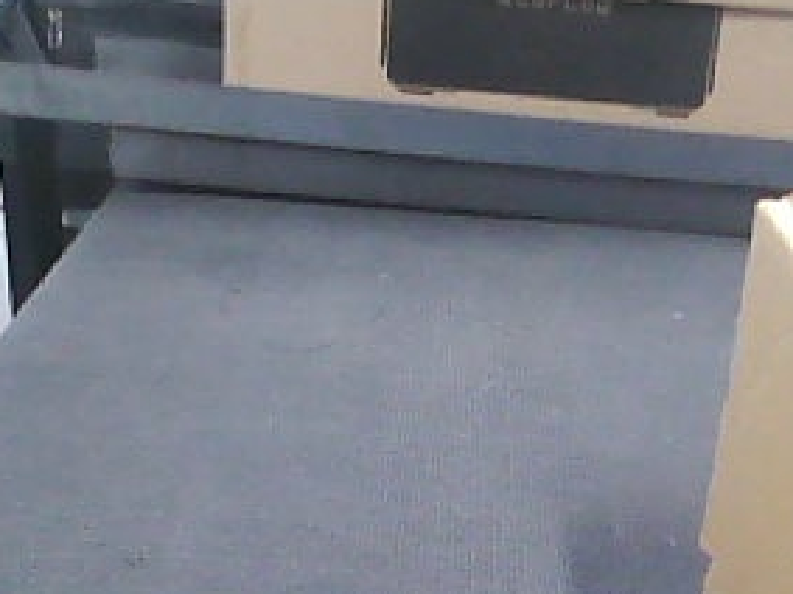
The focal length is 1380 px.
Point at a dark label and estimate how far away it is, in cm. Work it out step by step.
Pixel: (458, 35)
Endpoints: (385, 31), (712, 59)
Span in pixels = √((712 − 385)² + (59 − 31)²) = 328 px
Physical span ≈ 24.2 cm
Distance from the camera = focal length × physical span ÷ span in pixels = 1380 × 24.2 ÷ 328 = 101.8 cm
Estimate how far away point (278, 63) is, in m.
1.023
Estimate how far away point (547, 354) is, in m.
0.849
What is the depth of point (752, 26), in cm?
102.0
